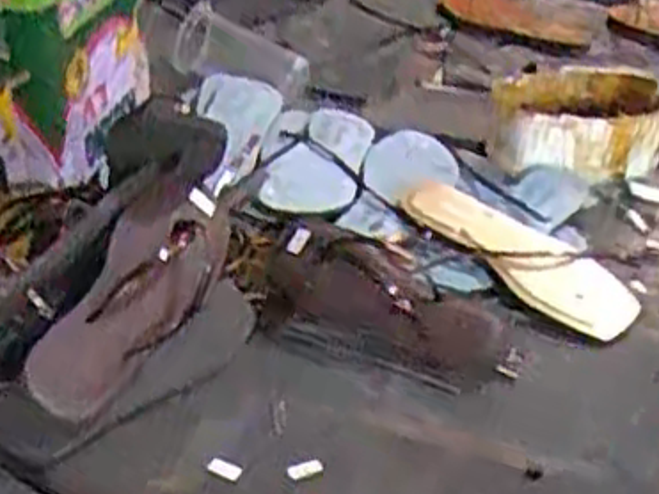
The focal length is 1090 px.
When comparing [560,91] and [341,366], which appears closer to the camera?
[341,366]

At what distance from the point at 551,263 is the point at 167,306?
1.216ft

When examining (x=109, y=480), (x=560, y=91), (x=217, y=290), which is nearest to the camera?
(x=109, y=480)

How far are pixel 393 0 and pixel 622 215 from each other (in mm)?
608

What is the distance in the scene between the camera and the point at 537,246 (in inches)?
40.33

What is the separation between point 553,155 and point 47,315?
0.579 meters

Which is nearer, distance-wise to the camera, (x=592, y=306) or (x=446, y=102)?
(x=592, y=306)

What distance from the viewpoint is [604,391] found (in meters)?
0.860

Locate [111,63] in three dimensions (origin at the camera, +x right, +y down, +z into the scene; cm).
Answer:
(-21.4, -18.0, 111.3)

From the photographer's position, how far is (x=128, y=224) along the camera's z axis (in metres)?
0.838

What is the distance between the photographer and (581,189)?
108.8 cm

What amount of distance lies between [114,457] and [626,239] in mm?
595

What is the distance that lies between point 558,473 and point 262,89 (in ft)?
2.002

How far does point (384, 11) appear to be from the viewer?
1589 millimetres

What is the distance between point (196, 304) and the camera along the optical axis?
0.844m

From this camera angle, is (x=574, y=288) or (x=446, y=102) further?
(x=446, y=102)

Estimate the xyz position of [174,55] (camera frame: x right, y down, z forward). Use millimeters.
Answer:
(-183, -228, 1344)

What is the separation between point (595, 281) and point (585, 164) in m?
0.202

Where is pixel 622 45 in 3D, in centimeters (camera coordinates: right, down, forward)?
(38.4, -26.5, 141.8)

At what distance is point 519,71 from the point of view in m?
1.285

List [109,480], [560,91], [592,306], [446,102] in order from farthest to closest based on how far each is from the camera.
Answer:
[446,102] > [560,91] > [592,306] > [109,480]

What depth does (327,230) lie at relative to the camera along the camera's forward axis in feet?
3.096

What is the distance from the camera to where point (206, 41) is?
1364 mm
